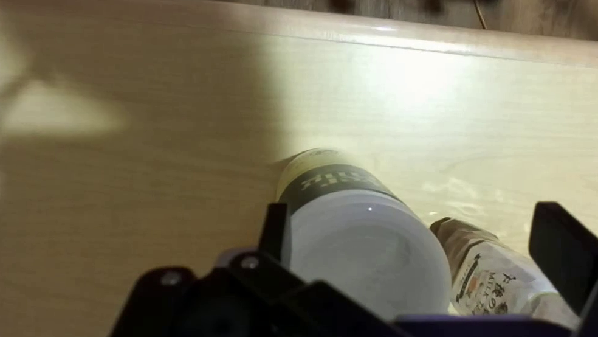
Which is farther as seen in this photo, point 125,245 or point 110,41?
point 125,245

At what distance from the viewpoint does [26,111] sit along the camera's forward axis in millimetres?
402

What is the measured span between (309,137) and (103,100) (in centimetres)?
18.2

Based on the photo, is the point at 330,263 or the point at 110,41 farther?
the point at 110,41

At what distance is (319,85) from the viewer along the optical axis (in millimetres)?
402

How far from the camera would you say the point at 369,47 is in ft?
1.304

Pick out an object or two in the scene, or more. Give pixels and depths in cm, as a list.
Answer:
- bench (139, 187): 41.4 cm

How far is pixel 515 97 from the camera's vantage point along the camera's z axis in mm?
405

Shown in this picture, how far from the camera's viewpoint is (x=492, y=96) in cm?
40.5

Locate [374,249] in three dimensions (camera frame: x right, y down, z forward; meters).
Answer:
(0.033, 0.035, 0.192)

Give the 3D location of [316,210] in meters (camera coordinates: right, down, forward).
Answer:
(0.008, 0.019, 0.197)

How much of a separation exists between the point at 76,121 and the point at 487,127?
371mm

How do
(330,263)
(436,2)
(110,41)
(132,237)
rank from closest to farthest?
1. (330,263)
2. (110,41)
3. (132,237)
4. (436,2)

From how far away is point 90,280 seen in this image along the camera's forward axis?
0.425 meters

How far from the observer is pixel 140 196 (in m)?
0.415

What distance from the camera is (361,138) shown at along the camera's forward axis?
409 millimetres

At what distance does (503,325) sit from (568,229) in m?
0.057

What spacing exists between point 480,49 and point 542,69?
0.204 feet
